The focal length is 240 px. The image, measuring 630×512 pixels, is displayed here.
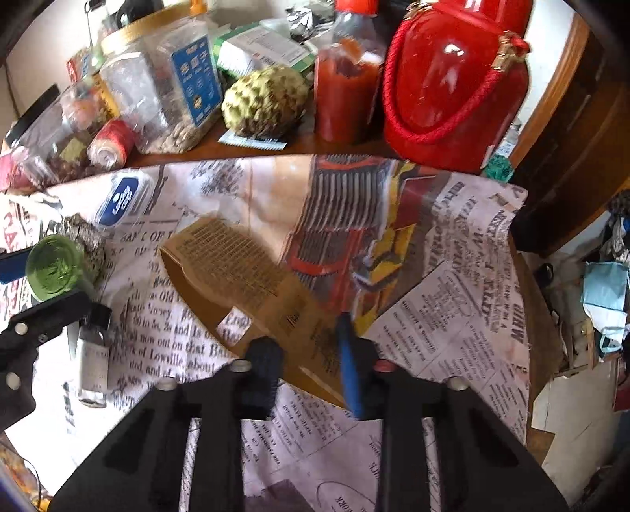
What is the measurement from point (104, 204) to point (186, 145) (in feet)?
0.342

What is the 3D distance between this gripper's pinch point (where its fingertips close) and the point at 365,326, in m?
0.037

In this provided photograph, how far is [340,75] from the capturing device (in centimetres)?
15.6

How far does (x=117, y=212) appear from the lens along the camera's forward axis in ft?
0.549

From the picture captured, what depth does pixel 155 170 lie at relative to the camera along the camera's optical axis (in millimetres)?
190

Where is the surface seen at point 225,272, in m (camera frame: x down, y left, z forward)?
(0.005, 0.035, 0.099)

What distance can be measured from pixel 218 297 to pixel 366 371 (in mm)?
63

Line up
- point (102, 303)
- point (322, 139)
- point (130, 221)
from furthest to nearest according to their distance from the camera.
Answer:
point (322, 139) → point (130, 221) → point (102, 303)

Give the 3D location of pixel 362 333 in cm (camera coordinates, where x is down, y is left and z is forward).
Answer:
(4.5, -3.3, 14.1)

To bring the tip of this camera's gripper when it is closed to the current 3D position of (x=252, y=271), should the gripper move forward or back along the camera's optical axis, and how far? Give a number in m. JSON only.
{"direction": "back", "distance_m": 0.021}

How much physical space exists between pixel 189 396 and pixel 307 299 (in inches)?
2.99

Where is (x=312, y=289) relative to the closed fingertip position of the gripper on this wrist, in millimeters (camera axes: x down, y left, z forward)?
(-18, -2, 24)

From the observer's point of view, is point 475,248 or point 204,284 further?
point 475,248

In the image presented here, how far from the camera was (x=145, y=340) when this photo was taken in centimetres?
13.6

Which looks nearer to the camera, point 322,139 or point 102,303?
point 102,303

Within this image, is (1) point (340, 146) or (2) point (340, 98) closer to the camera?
(2) point (340, 98)

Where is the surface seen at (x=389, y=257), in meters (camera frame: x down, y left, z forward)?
(-0.002, -0.056, 0.162)

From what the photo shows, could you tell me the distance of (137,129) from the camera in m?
0.185

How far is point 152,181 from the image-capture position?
0.186m

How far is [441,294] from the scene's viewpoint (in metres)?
0.150

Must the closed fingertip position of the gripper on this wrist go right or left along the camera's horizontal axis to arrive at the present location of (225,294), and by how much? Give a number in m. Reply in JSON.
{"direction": "left", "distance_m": 0.034}

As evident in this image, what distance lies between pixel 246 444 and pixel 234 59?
349 mm

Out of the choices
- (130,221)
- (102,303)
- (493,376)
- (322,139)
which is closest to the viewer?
(493,376)

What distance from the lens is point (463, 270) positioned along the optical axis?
0.157m

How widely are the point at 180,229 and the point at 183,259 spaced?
99 millimetres

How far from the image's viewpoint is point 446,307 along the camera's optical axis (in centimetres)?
14.6

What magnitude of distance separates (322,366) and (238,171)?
0.553ft
